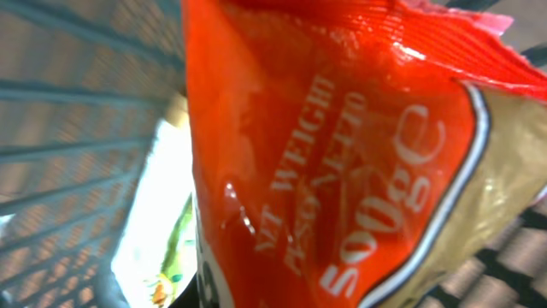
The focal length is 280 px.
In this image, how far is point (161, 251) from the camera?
263mm

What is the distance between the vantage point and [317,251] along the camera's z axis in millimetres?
72

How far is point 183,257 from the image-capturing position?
0.842 feet

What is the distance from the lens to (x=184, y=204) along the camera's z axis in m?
0.252

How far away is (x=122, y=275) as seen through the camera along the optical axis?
28.0 cm

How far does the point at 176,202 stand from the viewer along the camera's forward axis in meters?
0.253

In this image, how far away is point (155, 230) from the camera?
26.4 centimetres
